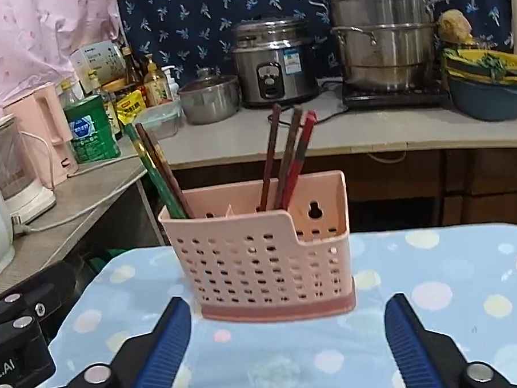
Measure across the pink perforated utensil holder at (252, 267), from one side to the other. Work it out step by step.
Physical span ≈ 16.1 cm
Edges: (249, 181), (266, 321)
Apparent span = sqrt((266 - 249)^2 + (321 - 181)^2) = 141 px
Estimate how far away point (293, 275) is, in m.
0.36
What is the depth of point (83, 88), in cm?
105.4
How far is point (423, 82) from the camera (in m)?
0.84
